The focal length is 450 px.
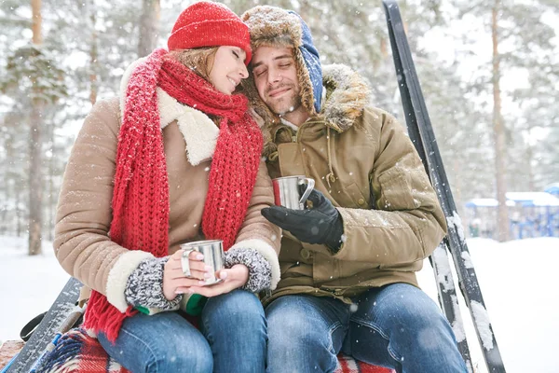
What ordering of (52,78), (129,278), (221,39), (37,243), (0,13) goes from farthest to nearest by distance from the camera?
(37,243)
(0,13)
(52,78)
(221,39)
(129,278)

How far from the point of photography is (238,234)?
209cm

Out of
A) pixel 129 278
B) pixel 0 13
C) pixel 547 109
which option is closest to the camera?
pixel 129 278

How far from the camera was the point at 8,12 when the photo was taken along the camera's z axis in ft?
33.7

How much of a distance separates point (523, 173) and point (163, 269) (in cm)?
3246

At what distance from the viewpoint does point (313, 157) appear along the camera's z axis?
2.29 metres

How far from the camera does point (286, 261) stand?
2223mm

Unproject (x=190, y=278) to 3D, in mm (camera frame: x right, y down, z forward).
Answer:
(-313, 323, 1573)

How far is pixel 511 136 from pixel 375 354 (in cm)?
1680

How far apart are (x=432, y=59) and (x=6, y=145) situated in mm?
17196

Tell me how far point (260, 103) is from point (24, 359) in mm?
1665

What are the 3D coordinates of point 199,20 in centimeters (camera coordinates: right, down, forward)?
(-39, -81, 218)

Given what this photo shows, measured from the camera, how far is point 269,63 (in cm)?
240

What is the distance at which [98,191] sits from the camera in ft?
5.78

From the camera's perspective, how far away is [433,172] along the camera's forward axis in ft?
7.90

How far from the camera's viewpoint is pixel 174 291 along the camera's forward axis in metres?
1.61

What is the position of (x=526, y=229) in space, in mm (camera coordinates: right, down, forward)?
(12262, 2148, 22156)

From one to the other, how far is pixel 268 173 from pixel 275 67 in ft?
1.88

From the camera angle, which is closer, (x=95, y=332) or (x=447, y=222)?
(x=95, y=332)

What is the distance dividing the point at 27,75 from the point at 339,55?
5.77 metres

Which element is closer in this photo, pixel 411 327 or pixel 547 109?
pixel 411 327

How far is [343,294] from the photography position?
2117 millimetres

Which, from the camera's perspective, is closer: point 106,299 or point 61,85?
point 106,299
